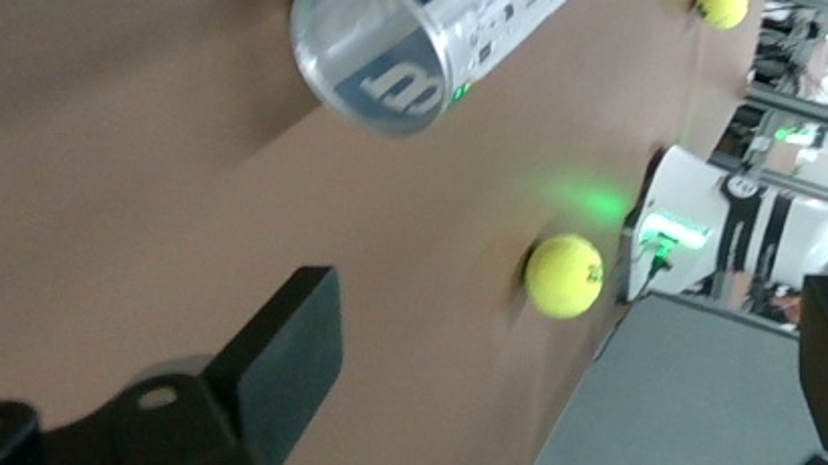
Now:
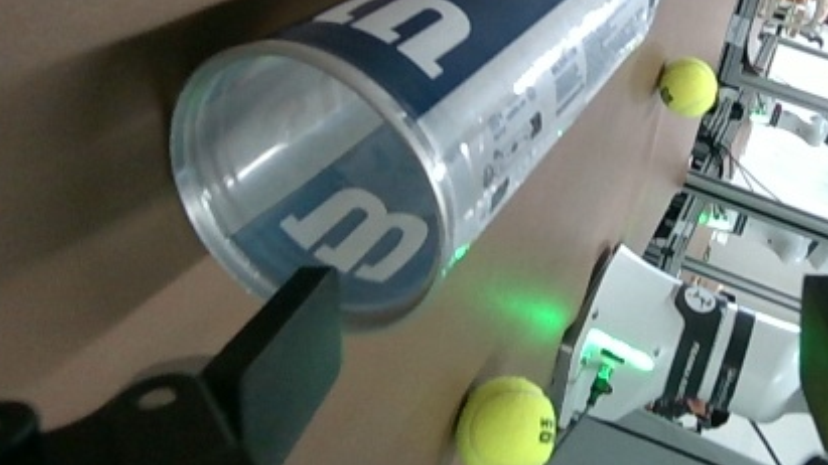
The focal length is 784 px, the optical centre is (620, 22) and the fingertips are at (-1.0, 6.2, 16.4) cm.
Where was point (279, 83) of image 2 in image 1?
out of view
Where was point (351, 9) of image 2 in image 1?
out of view
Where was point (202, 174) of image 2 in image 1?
[311, 49]
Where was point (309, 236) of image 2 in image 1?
[379, 90]
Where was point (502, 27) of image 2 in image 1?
out of view
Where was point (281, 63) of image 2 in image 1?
out of view
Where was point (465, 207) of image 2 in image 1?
[462, 63]
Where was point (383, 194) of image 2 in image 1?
[424, 65]
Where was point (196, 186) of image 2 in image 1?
[308, 57]
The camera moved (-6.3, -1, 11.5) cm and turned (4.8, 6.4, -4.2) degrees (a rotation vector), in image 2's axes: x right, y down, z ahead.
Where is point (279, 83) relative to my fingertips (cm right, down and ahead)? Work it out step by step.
Match in image 1: out of view, so can't triangulate
Depth by eye ≈ 20.4 cm
Right of the camera = (x − centre x) × depth / focal length = (279 − 620) × 20.4 / 784 = -8.9 cm
Down from the camera = (y − centre y) × depth / focal length = (83 − 22) × 20.4 / 784 = 1.6 cm
Offset = (right, down, depth) − fingertips = (-8.9, 1.6, 20.4) − (-1.0, 6.2, 16.4) = (-7.9, -4.6, 4.0) cm
Would the fingertips close on that exact spot? no
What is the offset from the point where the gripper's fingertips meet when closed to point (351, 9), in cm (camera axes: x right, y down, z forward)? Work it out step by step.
Match in image 1: out of view, so can't triangulate
Depth by eye ≈ 19.7 cm
Right of the camera = (x − centre x) × depth / focal length = (351 − 620) × 19.7 / 784 = -6.8 cm
Down from the camera = (y − centre y) × depth / focal length = (9 − 22) × 19.7 / 784 = -0.3 cm
Offset = (right, down, depth) − fingertips = (-6.8, -0.3, 19.7) − (-1.0, 6.2, 16.4) = (-5.8, -6.5, 3.3) cm
Would the fingertips close on that exact spot? no
